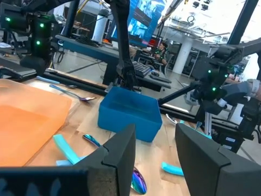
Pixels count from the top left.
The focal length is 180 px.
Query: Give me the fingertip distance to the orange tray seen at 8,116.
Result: I'd put it at 446 millimeters.
